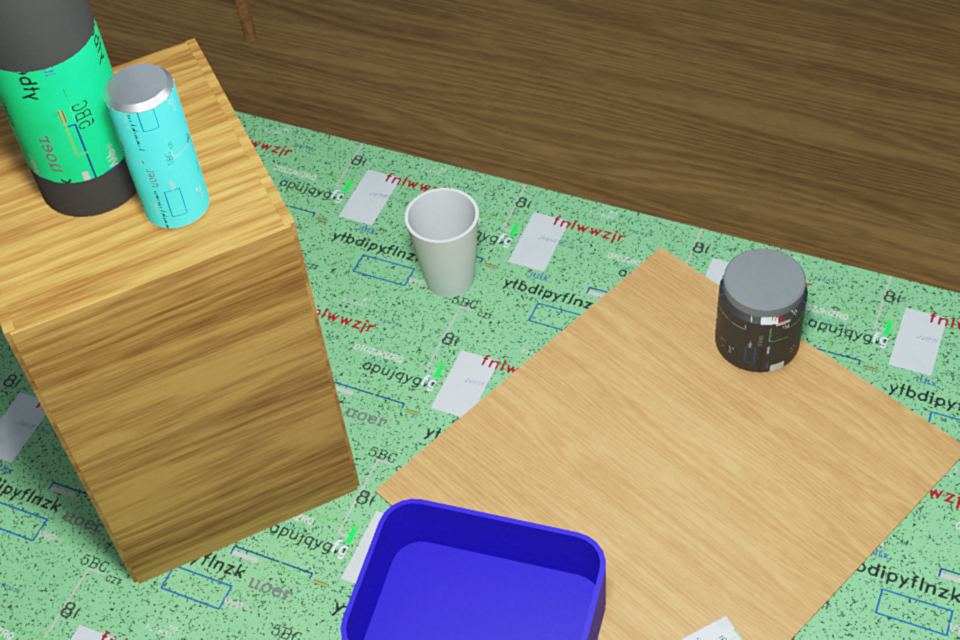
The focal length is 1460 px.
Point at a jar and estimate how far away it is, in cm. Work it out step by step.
Pixel: (761, 310)
Edge pixels: (753, 371), (768, 249)
Apparent span = √((768 - 753)² + (371 - 249)²) = 123 px
Physical span ≈ 12.7 cm
Depth = focal length × physical span / apparent span = 1460 × 12.7 / 123 = 150.7 cm
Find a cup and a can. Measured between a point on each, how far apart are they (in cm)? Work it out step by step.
Cup: pixel (444, 222), depth ≈ 160.9 cm
Can: pixel (157, 145), depth ≈ 109.7 cm
Difference across the image ≈ 20.5 cm
Depth difference = 160.9 - 109.7 = 51.2 cm
Straight-line distance = √(difference across the image² + depth difference²) = √(20.5² + 51.2²) = 55.2 cm
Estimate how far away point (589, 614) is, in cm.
127.9
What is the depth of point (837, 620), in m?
1.342
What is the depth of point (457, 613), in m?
1.367
